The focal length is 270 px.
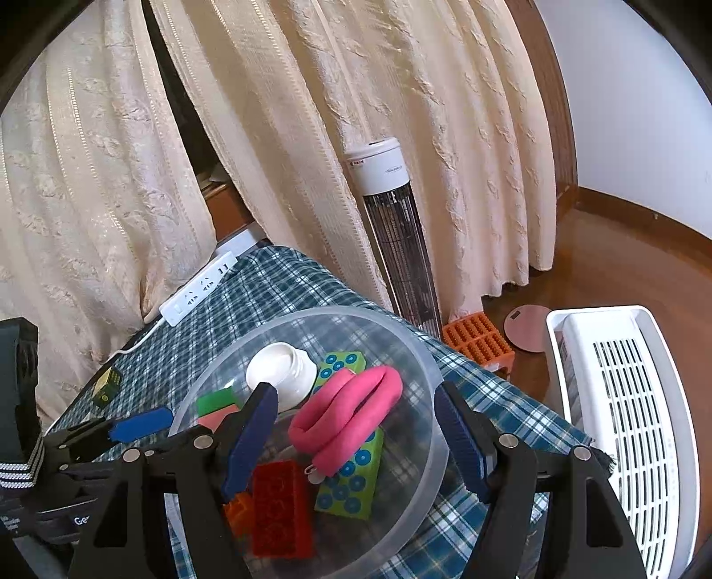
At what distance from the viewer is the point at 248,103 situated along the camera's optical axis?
376mm

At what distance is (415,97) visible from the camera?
0.518 meters

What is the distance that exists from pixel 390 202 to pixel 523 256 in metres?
0.826

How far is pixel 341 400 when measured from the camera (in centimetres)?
15.9

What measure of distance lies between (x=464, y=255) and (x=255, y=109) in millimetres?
706

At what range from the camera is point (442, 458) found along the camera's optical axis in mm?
114

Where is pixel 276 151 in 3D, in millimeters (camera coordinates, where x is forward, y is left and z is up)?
(444, 156, 311)

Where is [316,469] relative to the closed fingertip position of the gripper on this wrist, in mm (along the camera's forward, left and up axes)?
(10, 25, -53)

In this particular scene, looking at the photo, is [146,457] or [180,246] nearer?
[146,457]

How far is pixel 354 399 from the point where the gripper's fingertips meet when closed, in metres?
0.033

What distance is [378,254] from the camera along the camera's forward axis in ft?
2.007

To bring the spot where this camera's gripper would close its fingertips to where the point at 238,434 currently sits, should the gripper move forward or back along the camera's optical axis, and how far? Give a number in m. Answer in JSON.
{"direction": "back", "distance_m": 0.053}

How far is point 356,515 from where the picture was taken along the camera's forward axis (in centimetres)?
11.8

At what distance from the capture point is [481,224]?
89.0 centimetres

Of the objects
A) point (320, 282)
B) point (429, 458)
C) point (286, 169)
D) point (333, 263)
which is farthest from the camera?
point (333, 263)

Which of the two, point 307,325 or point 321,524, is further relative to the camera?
point 307,325

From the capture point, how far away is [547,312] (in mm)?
1016

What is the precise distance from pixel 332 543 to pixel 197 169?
694 millimetres

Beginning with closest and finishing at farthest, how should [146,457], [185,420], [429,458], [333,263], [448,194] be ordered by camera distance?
[146,457]
[429,458]
[185,420]
[333,263]
[448,194]

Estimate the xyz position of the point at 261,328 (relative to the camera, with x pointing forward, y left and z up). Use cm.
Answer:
(24.9, 9.1, -1.4)

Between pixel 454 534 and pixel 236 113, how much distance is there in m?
0.678

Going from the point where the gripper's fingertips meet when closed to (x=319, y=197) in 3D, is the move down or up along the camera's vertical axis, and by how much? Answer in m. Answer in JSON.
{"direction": "up", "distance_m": 0.255}

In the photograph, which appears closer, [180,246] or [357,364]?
[357,364]

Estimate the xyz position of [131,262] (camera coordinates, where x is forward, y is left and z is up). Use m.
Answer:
(0.407, 0.457, 0.104)

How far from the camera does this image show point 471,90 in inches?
23.36

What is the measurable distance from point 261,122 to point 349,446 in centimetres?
53.7

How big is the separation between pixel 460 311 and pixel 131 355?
1025 mm
